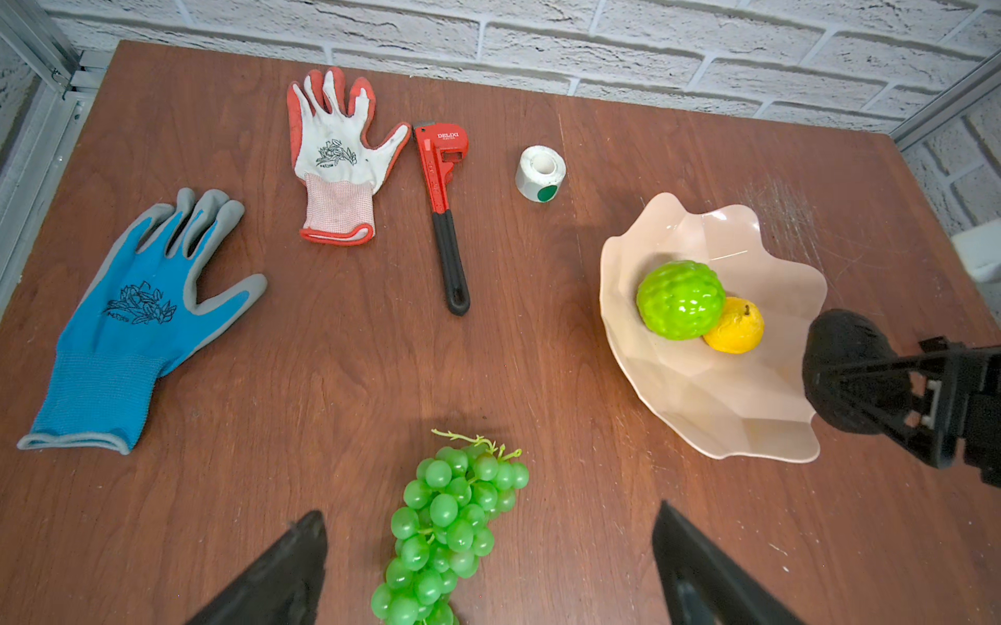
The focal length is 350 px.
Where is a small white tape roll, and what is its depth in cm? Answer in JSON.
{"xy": [540, 174], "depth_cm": 39.3}
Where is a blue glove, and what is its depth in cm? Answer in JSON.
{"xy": [141, 324], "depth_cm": 28.8}
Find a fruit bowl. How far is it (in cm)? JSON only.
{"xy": [731, 402], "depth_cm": 34.7}
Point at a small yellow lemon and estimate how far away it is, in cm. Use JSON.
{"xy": [735, 337], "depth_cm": 34.6}
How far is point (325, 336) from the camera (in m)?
0.322
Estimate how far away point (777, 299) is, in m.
0.373
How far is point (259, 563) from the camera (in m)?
0.074
